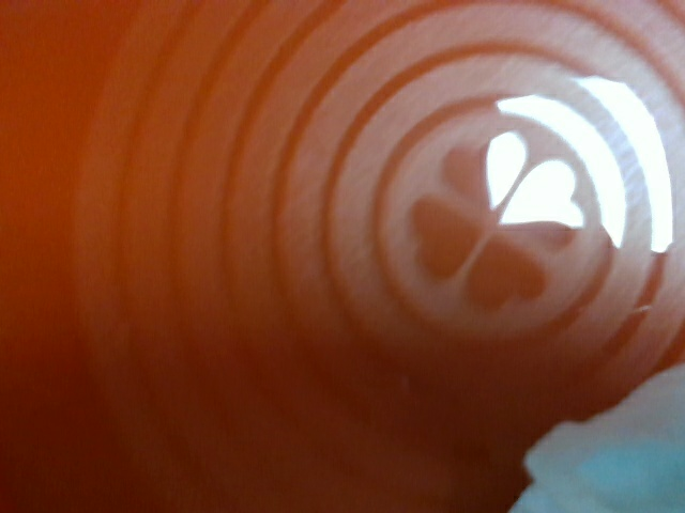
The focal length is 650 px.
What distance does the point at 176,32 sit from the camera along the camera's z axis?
100 millimetres

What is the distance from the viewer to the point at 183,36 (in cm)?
10.0

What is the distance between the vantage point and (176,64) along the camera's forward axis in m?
0.101

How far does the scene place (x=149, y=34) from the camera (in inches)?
3.91

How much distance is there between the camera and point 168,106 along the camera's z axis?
0.339ft

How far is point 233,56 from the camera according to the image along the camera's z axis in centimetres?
10.2

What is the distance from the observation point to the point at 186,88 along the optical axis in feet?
0.338

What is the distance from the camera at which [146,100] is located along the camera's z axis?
0.336ft
